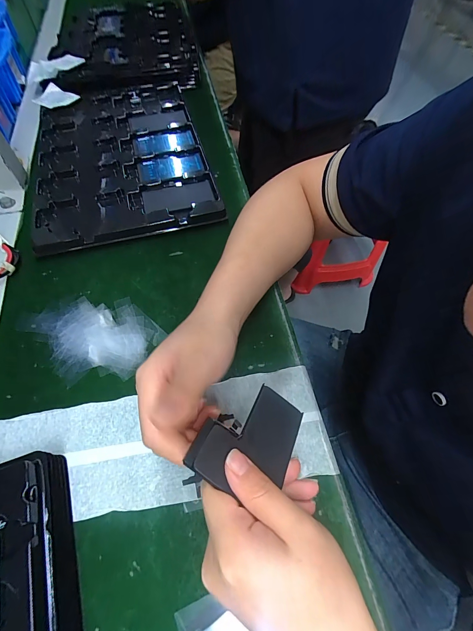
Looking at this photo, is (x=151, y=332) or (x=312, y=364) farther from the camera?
(x=312, y=364)

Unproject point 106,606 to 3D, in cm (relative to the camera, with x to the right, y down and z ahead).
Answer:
(-9.0, 20.1, 19.0)

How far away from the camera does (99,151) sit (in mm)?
419

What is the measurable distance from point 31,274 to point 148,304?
14.4 centimetres

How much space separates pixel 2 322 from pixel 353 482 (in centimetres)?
49.0

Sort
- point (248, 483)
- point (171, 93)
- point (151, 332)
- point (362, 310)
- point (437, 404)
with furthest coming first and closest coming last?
point (362, 310) → point (171, 93) → point (151, 332) → point (437, 404) → point (248, 483)

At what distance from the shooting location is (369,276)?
1192mm

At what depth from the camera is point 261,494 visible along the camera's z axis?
0.496 ft

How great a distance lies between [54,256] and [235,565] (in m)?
0.343

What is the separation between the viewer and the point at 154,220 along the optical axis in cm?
35.2

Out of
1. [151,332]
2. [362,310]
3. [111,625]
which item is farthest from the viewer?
[362,310]

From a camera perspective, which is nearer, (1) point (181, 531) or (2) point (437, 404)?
(1) point (181, 531)

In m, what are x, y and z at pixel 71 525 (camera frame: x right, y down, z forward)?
(-0.124, 0.158, 0.209)

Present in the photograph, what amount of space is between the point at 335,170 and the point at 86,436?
12.88 inches

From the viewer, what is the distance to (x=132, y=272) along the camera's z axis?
1.088 feet

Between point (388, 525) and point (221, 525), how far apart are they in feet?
1.174

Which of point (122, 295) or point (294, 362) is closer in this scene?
point (294, 362)

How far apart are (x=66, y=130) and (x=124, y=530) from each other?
1.724ft

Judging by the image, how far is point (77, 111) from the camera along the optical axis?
473 mm

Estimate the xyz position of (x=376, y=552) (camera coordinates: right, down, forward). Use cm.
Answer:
(18.1, 31.0, 38.2)

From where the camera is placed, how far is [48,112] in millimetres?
458

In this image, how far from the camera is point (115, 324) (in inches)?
11.76

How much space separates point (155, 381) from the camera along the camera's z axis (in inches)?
6.87
